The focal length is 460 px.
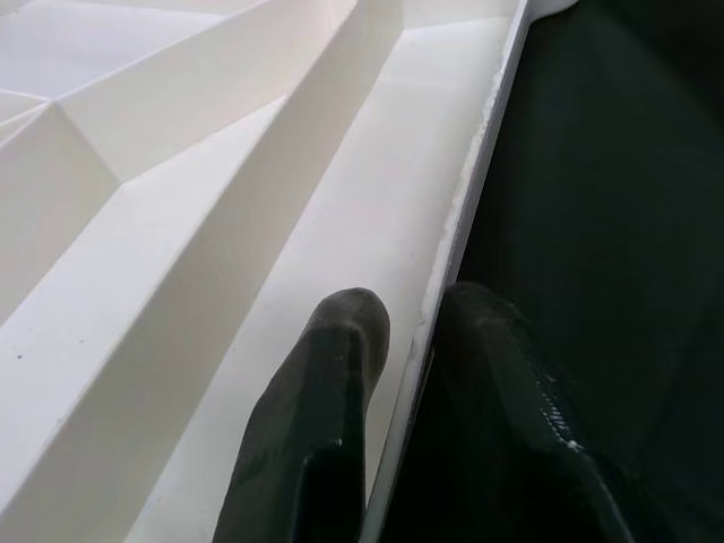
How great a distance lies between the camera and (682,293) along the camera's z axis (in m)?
0.122

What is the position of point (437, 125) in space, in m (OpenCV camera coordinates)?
(0.028, -0.059, 0.187)

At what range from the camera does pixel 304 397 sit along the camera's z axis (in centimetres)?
6.2

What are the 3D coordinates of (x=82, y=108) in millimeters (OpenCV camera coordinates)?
(-111, -62, 175)

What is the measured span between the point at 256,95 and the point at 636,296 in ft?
0.538

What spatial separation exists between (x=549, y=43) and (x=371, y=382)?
184mm

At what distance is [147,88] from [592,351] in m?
0.186

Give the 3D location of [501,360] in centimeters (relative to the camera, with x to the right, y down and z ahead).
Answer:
(2.0, 1.4, 6.7)

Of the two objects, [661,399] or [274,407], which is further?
[661,399]

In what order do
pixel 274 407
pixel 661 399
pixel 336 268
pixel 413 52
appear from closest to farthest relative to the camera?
pixel 274 407 < pixel 661 399 < pixel 336 268 < pixel 413 52

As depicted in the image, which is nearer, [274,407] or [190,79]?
[274,407]

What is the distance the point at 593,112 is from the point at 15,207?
0.211m

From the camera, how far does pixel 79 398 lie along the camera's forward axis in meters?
0.096

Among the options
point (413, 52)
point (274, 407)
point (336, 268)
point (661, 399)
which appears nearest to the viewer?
point (274, 407)

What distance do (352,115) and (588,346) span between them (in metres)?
0.132

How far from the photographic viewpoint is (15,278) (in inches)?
6.24

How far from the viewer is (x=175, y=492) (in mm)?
114

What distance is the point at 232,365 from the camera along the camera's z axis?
13.3 cm

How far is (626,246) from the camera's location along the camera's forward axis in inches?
5.27

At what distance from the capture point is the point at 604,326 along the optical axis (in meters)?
0.120

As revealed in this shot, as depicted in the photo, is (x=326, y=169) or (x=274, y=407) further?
(x=326, y=169)

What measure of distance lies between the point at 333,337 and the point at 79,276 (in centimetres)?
13.7

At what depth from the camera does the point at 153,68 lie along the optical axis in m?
0.181
